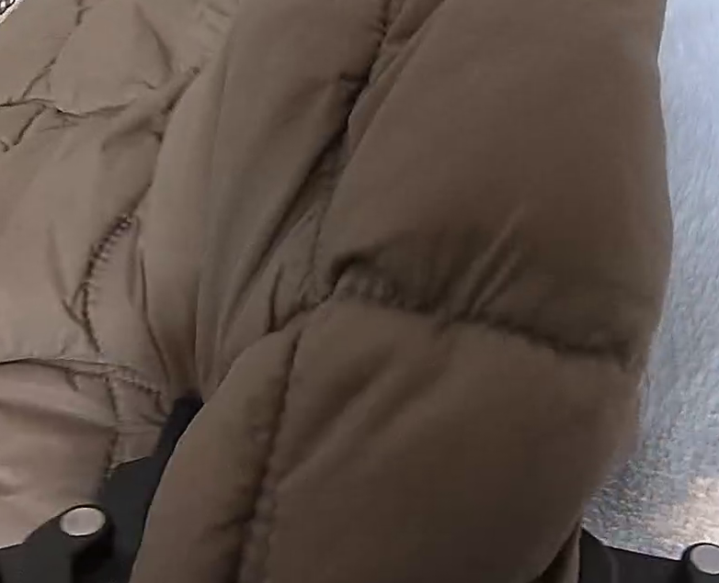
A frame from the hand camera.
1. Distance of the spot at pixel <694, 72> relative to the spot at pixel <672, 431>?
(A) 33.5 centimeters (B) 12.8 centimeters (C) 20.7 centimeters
B
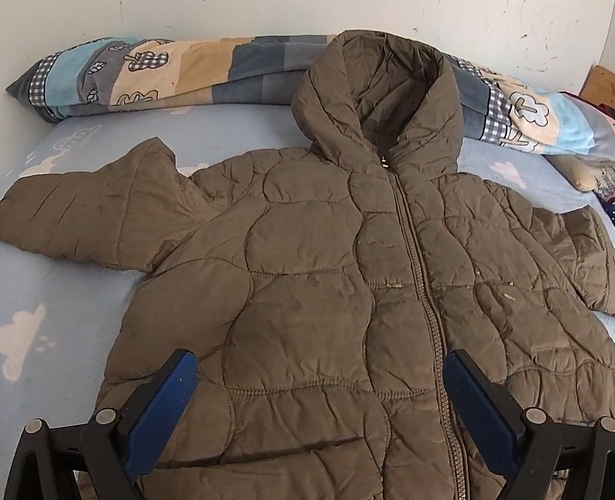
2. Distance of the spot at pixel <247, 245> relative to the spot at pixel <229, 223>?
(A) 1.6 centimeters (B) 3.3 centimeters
B
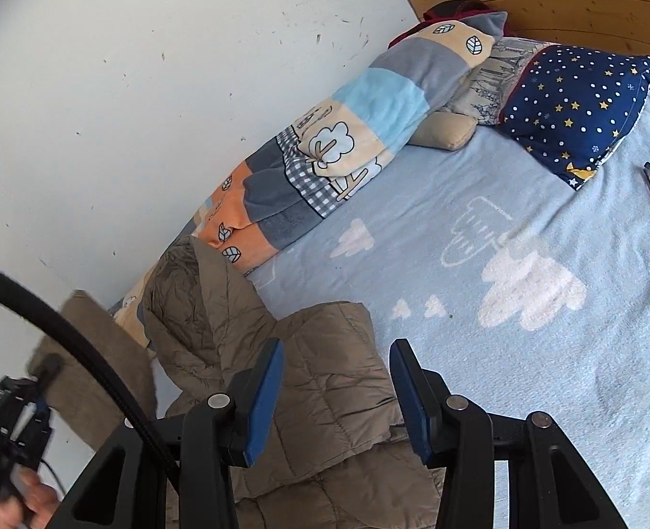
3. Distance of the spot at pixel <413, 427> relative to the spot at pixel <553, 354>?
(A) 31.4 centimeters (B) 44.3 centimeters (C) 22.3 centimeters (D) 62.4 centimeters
C
